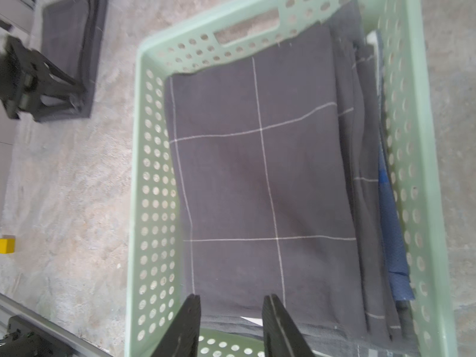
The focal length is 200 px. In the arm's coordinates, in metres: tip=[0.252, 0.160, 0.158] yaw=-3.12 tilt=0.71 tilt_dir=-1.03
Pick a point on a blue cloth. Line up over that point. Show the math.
Blue cloth: at (392, 241)
Going straight down, the gripper lands at: (273, 261)
Gap right in the picture ≈ 0.087 m
Gap up in the picture ≈ 0.020 m
Picture right, in the arm's axes = (cos(yaw), sin(yaw)) = (cos(-3.12), sin(-3.12)) = (-1.000, -0.022)
Picture up, in the arm's axes = (-sin(yaw), cos(yaw)) = (0.022, -1.000)
Move = gap right * picture right + gap up * picture up = 0.087 * (-1.000, -0.022) + 0.020 * (0.022, -1.000) = (-0.087, -0.022) m
Goal = tip + move = (0.252, 0.160) + (-0.087, -0.022) = (0.165, 0.138) m
Length of the move = sqrt((-0.087)^2 + (-0.022)^2) = 0.090 m
Lined up to begin with (within 0.02 m)? 0.090 >= 0.02, so no
